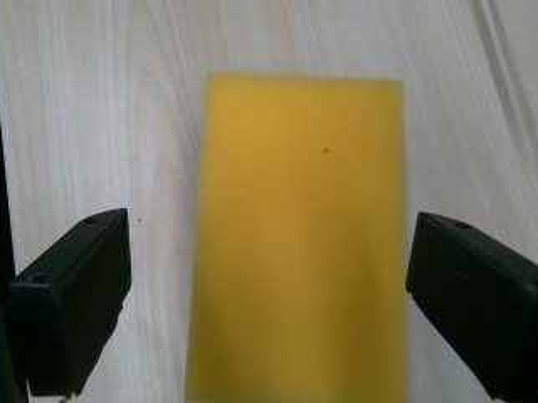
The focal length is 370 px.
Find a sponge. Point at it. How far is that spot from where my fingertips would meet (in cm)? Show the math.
Where the fingertips would meet: pixel (261, 229), depth ~ 11.2 cm
Sponge: pixel (301, 235), depth ~ 11.8 cm
Ahead = object depth - fingertip depth = 11.8 - 11.2 = 0.6 cm
Right of the fingertips ~ 1.4 cm
Down from the fingertips ~ 0.3 cm
Distance = sqrt(ahead**2 + right**2 + down**2) = sqrt(0.6**2 + 1.4**2 + 0.3**2) = 1.6 cm
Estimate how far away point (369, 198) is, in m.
0.12
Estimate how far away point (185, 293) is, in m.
0.15
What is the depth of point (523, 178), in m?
0.15
